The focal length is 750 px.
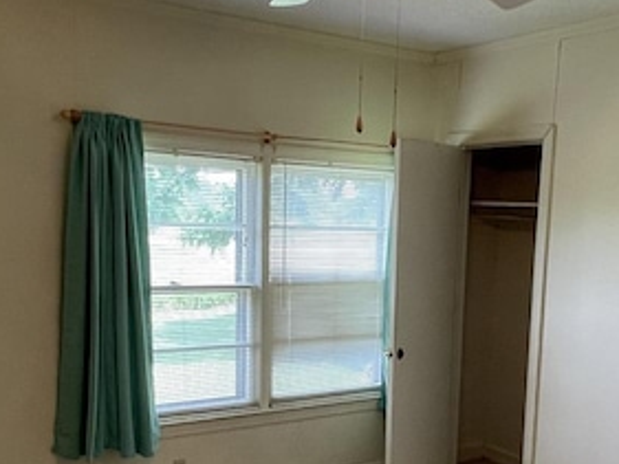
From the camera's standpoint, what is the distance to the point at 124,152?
3.38m

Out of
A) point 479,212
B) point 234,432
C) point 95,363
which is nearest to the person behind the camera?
point 95,363

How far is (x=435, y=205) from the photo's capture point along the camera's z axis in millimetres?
4093

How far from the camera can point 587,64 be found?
3.61 metres

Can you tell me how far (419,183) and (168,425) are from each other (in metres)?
1.79

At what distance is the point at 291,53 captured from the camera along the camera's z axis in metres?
4.00

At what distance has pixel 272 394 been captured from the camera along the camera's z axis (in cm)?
400

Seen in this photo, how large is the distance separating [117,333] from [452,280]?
1.92 meters

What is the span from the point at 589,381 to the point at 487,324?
1.41 meters

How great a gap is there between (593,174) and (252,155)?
1.64 meters

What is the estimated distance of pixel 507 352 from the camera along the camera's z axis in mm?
4802

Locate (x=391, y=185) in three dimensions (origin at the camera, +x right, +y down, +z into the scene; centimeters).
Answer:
(47, -25, 442)

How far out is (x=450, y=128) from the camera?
4.43 metres

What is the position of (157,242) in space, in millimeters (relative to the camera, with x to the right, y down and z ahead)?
(-729, 63, 3619)

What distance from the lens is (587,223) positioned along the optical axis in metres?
3.58

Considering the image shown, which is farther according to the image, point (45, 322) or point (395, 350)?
point (395, 350)

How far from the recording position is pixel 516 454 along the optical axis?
4667mm

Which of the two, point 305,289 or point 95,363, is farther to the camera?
point 305,289

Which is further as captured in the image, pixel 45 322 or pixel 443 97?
pixel 443 97

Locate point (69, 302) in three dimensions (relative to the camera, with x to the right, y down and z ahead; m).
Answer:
(-1.05, 0.32, 3.26)

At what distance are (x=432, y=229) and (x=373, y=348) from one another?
82 centimetres

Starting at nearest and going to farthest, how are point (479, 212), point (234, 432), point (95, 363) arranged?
1. point (95, 363)
2. point (234, 432)
3. point (479, 212)

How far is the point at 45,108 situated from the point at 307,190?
141 centimetres
